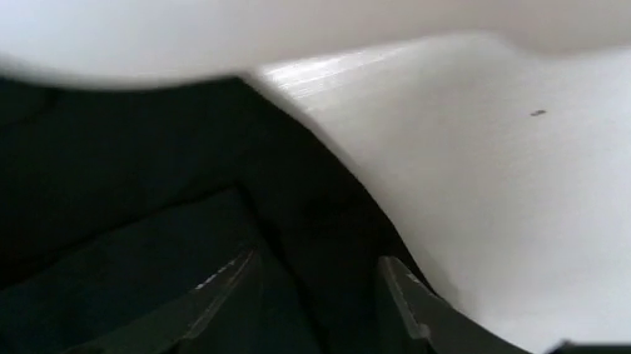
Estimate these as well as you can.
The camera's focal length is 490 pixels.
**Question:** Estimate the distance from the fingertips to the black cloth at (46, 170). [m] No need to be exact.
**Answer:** 0.11m

